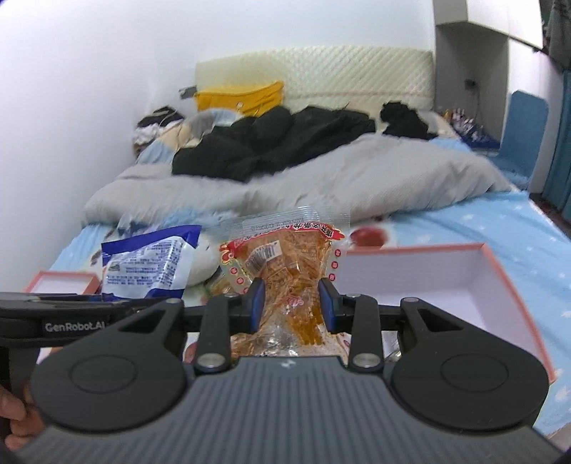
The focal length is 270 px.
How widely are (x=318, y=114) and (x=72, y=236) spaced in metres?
1.44

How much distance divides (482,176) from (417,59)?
1.39m

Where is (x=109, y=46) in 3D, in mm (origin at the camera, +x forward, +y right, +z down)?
(1194, -1239, -1196)

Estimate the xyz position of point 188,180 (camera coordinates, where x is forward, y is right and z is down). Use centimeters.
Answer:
(81.5, -33.1, -13.4)

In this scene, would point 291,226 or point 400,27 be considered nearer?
point 291,226

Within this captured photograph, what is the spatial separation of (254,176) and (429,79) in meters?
1.69

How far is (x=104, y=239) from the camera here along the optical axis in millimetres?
727

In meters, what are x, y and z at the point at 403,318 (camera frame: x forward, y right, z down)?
(0.081, 0.039, 0.033)

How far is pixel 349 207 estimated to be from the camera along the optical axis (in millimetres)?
651

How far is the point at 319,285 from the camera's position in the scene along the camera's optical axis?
12.7 centimetres

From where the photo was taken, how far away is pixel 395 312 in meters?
0.08

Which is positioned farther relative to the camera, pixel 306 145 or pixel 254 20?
pixel 254 20

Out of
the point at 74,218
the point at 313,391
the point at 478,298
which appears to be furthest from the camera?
the point at 74,218

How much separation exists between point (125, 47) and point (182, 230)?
2057mm

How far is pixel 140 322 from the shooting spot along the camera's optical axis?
0.07 meters

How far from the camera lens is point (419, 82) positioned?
161.0 centimetres

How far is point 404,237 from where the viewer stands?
2.017ft

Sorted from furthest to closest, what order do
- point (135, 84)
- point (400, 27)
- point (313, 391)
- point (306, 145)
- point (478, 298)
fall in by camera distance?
point (135, 84)
point (400, 27)
point (306, 145)
point (478, 298)
point (313, 391)

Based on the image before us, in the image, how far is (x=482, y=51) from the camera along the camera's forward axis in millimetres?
1255

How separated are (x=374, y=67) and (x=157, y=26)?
69.92 inches

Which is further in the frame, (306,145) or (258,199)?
(306,145)

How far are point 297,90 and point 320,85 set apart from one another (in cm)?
17.3

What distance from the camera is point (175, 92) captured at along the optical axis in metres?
1.88
